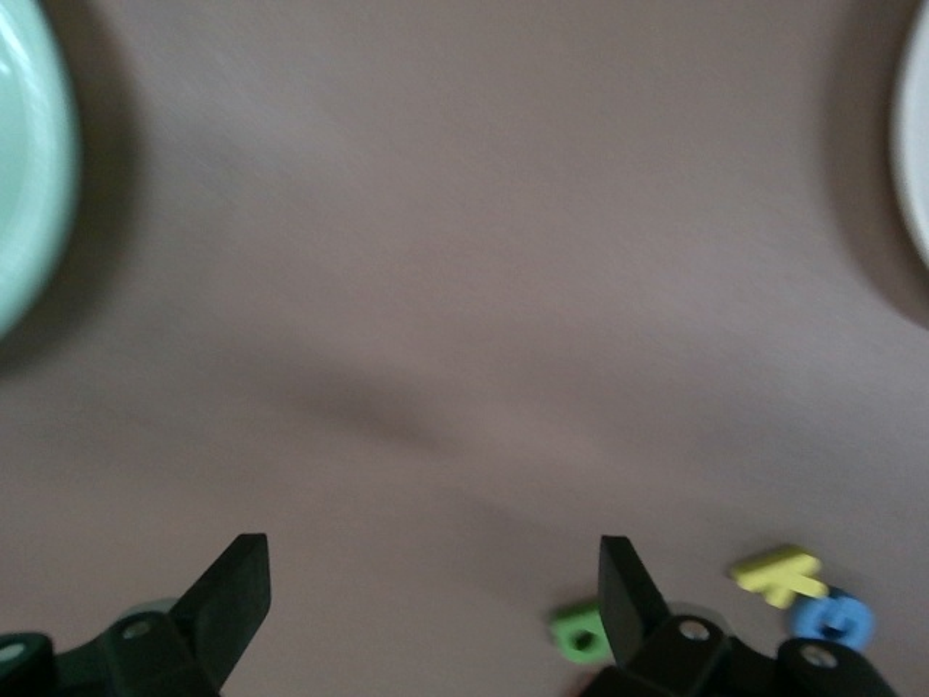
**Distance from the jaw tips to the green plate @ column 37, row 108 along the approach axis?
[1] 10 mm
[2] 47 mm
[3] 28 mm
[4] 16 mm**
2

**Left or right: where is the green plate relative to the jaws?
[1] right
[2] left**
2

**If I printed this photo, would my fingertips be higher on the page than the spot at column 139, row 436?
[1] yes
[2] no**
2

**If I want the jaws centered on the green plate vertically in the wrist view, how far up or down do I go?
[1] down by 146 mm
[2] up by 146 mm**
2

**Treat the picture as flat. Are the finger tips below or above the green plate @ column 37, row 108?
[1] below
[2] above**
1

